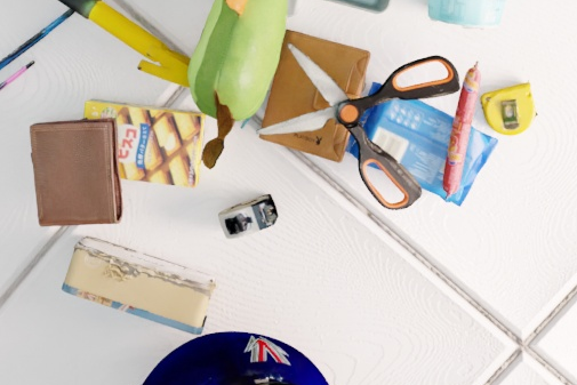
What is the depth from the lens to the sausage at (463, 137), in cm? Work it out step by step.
Edge pixels: (476, 62), (447, 196)
Real size across the view ≈ 14.9 cm
Size in the image = sqrt((476 - 447)^2 + (196 - 62)^2) = 137 px
Focal length ≈ 1050 px
Depth = focal length * real size / size in the image = 1050 * 14.9 / 137 = 114.2 cm
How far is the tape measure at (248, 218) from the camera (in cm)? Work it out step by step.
Edge pixels: (222, 227), (276, 207)
Real size across the view ≈ 6.7 cm
Size in the image = sqrt((276 - 222)^2 + (227 - 207)^2) = 58 px
Depth = focal length * real size / size in the image = 1050 * 6.7 / 58 = 121.3 cm
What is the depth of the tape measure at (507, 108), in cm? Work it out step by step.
Edge pixels: (484, 117), (534, 103)
Real size across the view ≈ 5.9 cm
Size in the image = sqrt((534 - 484)^2 + (117 - 103)^2) = 52 px
Depth = focal length * real size / size in the image = 1050 * 5.9 / 52 = 119.1 cm
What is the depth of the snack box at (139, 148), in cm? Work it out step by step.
Edge pixels: (83, 116), (203, 131)
Real size across the view ≈ 14.0 cm
Size in the image = sqrt((203 - 83)^2 + (131 - 116)^2) = 121 px
Depth = focal length * real size / size in the image = 1050 * 14.0 / 121 = 121.5 cm
